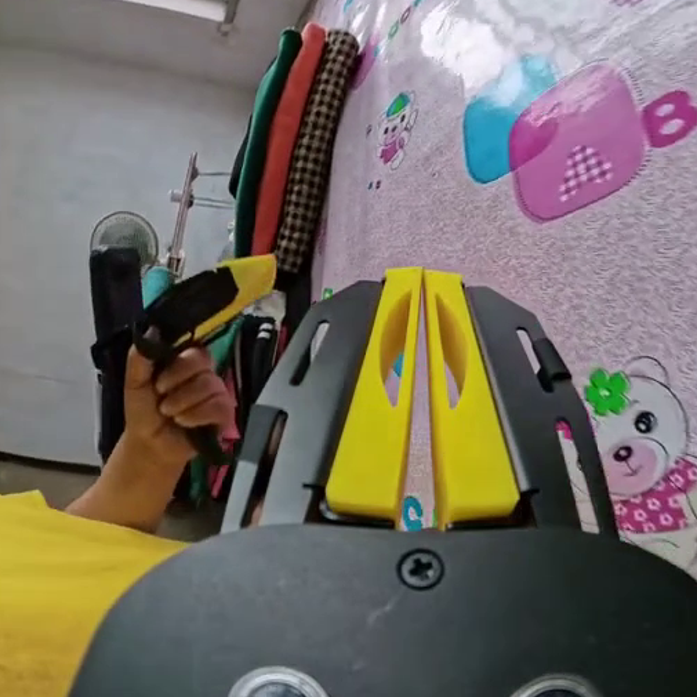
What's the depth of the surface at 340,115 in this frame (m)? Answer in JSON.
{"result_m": 0.788}
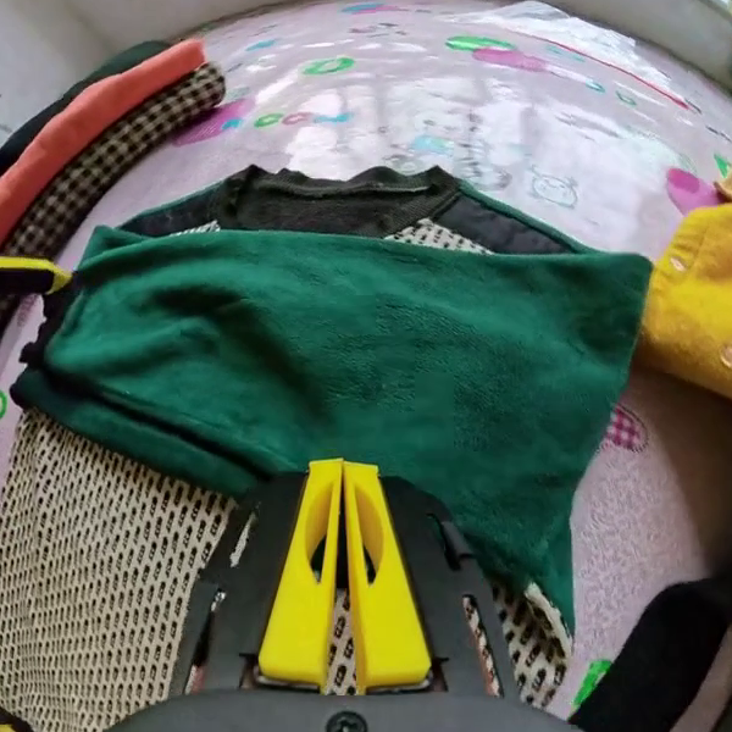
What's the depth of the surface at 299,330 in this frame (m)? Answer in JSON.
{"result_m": 0.229}
